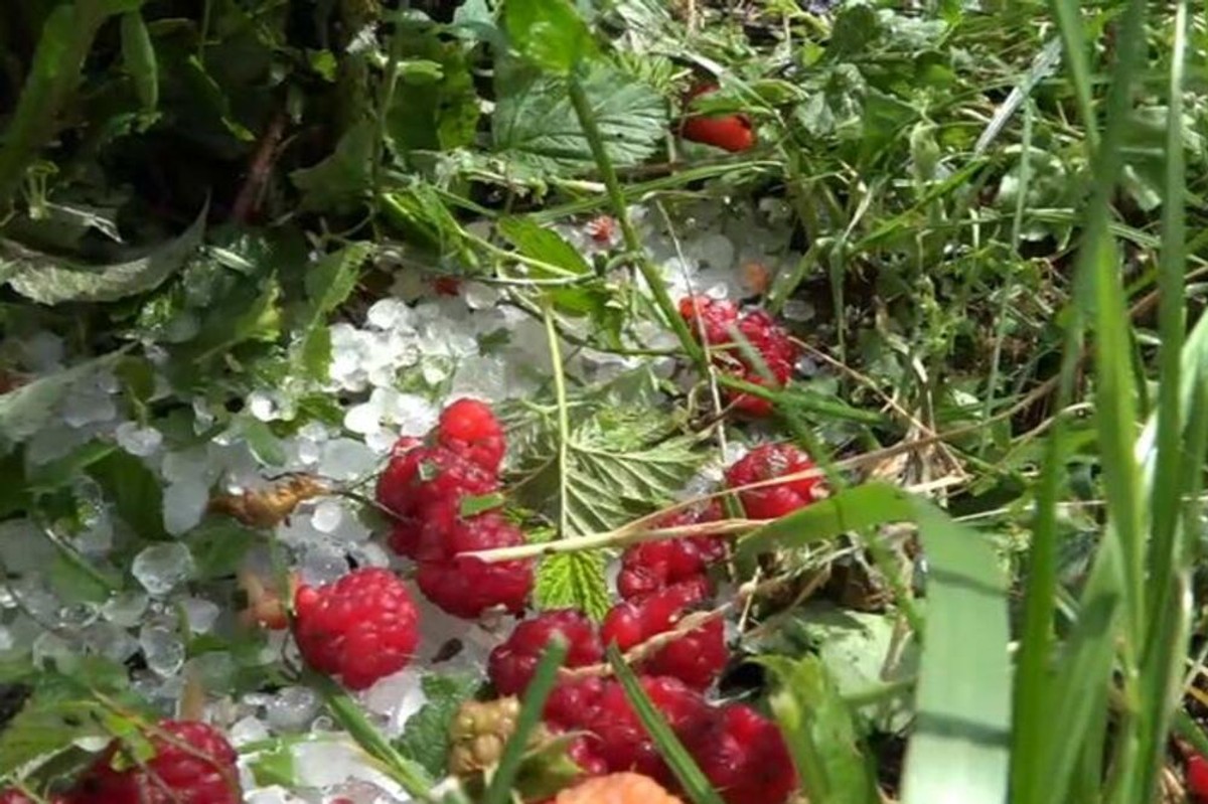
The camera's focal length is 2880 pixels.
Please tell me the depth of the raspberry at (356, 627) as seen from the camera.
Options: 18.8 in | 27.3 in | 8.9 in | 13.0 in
18.8 in
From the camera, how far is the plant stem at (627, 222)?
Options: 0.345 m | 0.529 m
0.529 m
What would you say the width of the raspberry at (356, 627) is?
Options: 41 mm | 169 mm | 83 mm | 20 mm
20 mm
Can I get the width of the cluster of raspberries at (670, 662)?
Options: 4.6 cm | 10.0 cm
4.6 cm
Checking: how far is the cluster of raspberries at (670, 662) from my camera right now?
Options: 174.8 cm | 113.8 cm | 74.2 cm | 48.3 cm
48.3 cm
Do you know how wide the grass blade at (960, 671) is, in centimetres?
1.2 cm
